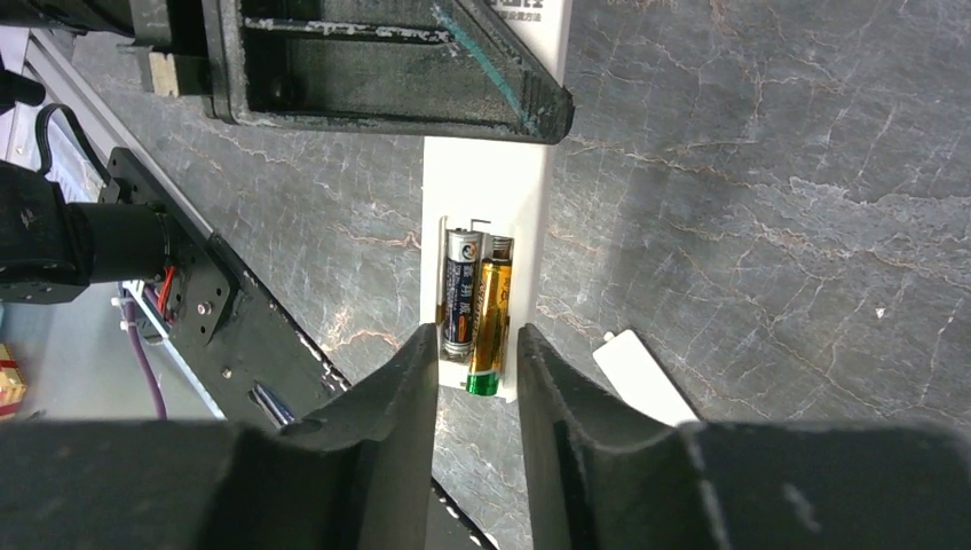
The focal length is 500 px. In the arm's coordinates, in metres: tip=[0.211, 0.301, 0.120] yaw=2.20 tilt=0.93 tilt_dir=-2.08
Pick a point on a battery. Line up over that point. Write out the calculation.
Battery: pixel (463, 241)
Where the gripper would land: (483, 330)
Error right in the picture ≈ -0.003 m
Error up in the picture ≈ 0.027 m
Picture right, in the arm's axes = (cos(yaw), sin(yaw)) = (cos(2.20), sin(2.20)) = (-0.589, 0.808)
Picture up, in the arm's axes = (-sin(yaw), cos(yaw)) = (-0.808, -0.589)
Move = error right × picture right + error up × picture up = -0.003 × (-0.589, 0.808) + 0.027 × (-0.808, -0.589) = (-0.020, -0.018) m
New position = tip + move = (0.211, 0.301) + (-0.020, -0.018) = (0.191, 0.283) m
Length of the move = √((-0.020)² + (-0.018)²) = 0.027 m
Lined up before moving (within 0.02 m)? 0.027 ≥ 0.02, so no
